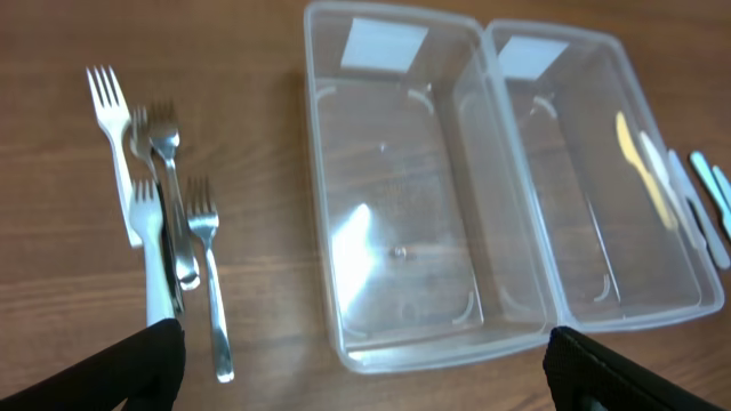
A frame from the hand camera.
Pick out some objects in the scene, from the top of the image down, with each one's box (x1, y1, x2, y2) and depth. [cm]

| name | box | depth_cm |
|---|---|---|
| clear plastic bin | [305, 2, 723, 372] | 42.6 |
| white plastic fork | [87, 66, 142, 248] | 34.7 |
| silver metal fork | [145, 103, 200, 290] | 34.9 |
| silver metal fork | [130, 106, 184, 314] | 34.3 |
| yellow plastic knife | [616, 112, 677, 229] | 42.6 |
| white plastic knife | [640, 131, 706, 249] | 39.0 |
| silver metal fork | [187, 178, 234, 382] | 33.3 |
| white plastic fork | [129, 180, 175, 325] | 32.0 |

